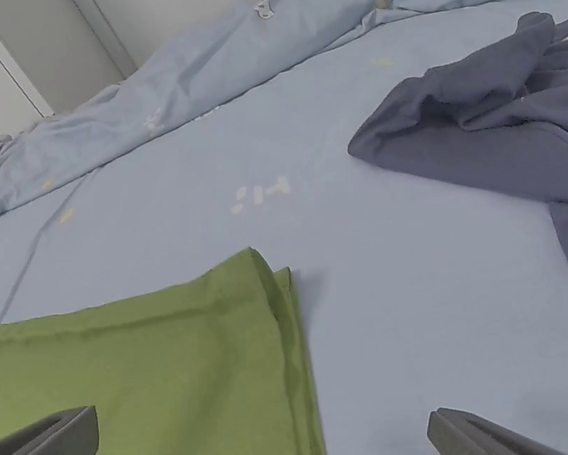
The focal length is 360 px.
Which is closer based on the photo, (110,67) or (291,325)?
(291,325)

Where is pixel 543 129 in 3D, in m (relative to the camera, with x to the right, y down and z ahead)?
(0.159, -0.060, 0.194)

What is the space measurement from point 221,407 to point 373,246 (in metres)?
0.122

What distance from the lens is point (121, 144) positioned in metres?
0.515

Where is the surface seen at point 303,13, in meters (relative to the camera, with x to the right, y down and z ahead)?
(0.030, -0.304, 0.477)

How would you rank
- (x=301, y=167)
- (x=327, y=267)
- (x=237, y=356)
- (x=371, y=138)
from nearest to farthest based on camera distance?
(x=237, y=356), (x=327, y=267), (x=371, y=138), (x=301, y=167)

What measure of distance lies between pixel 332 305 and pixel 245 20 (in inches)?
19.07

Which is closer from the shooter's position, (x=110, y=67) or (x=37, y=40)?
(x=37, y=40)

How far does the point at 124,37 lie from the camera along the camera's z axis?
137.0 centimetres

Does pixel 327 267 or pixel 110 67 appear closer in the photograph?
pixel 327 267

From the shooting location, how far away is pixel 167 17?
4.316 ft

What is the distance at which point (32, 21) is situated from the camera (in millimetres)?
1003

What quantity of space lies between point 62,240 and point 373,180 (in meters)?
0.361

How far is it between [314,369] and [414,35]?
420 mm

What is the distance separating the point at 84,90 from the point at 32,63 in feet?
0.781

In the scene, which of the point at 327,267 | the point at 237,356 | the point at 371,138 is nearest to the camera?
the point at 237,356

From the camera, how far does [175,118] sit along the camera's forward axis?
0.491m

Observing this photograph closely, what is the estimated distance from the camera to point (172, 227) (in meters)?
0.311

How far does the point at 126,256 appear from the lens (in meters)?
0.306

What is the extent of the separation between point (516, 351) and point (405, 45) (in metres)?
0.376

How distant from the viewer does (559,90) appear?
207 millimetres

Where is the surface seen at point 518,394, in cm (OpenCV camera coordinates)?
(9.6, 6.6, 12.6)

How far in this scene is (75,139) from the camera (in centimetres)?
57.2
